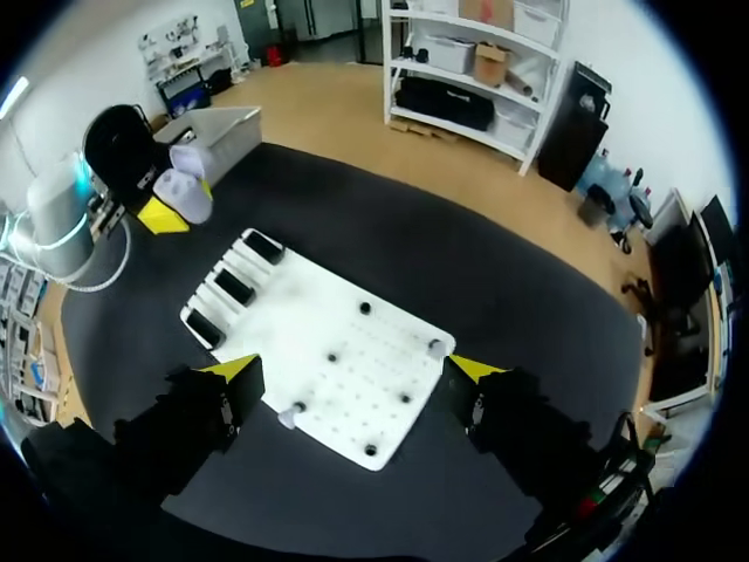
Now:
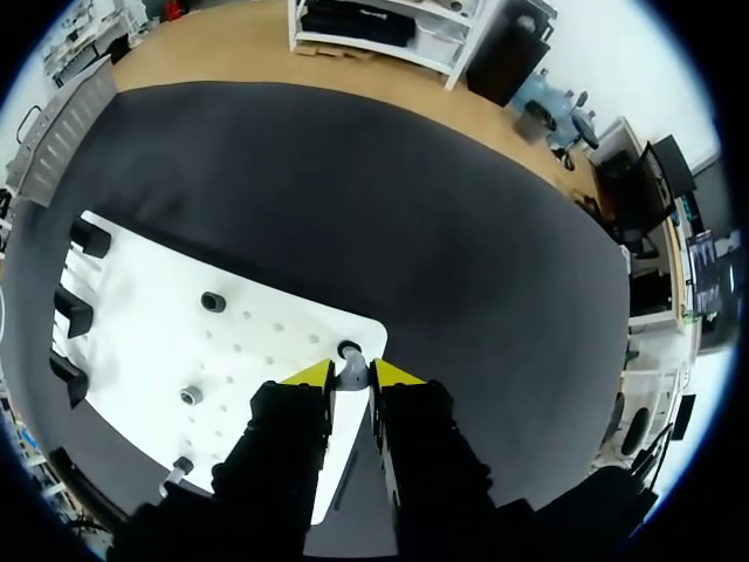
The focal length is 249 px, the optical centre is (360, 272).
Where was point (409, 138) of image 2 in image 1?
[479, 236]
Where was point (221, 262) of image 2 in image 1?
[368, 290]
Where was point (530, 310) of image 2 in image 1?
[543, 349]
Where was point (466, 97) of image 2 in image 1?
[537, 183]
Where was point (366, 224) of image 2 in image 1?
[450, 285]
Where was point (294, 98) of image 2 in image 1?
[412, 199]
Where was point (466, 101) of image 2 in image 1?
[536, 188]
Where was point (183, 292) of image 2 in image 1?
[341, 300]
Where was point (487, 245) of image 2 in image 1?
[517, 305]
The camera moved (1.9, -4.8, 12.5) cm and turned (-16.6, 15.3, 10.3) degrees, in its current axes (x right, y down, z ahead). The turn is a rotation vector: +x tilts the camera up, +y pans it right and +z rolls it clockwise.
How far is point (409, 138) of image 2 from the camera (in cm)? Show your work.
Same point in image 1: (479, 236)
Lens distortion: too large to triangulate
Depth ≈ 17.9 cm
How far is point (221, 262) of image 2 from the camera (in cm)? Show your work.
Same point in image 1: (368, 290)
Lens distortion: too large to triangulate
Depth ≈ 13.8 cm
